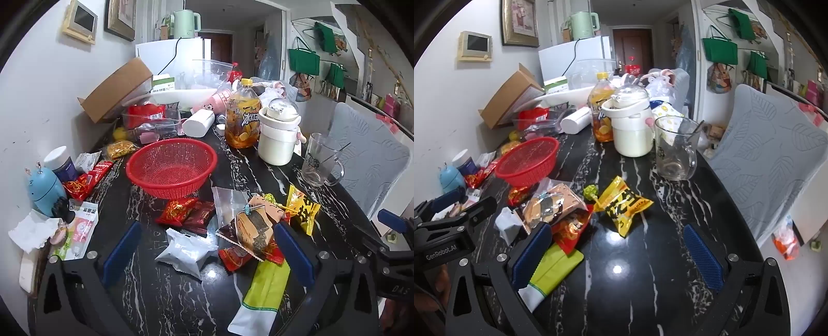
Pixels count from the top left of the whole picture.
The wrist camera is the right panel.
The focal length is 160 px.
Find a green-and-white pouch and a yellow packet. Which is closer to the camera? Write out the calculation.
Green-and-white pouch: pixel (551, 271), depth ≈ 17.7 cm
Yellow packet: pixel (625, 207), depth ≈ 23.3 cm
Depths: 17.7 < 23.3
Answer: green-and-white pouch
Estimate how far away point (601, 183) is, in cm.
32.2
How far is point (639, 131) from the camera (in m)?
0.33
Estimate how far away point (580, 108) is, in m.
0.58
